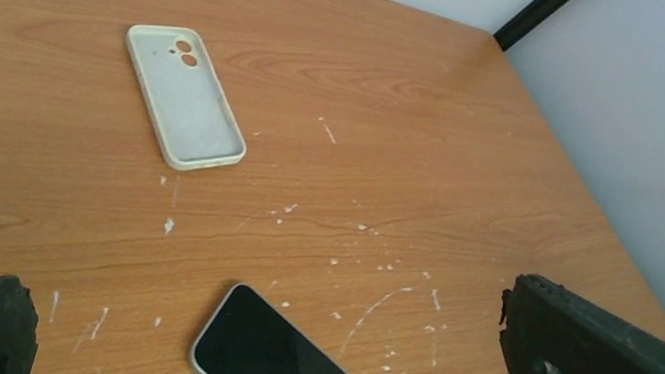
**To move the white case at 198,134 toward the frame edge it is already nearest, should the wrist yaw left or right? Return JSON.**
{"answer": "right"}

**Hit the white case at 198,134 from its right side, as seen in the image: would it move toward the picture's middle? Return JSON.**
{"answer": "no"}

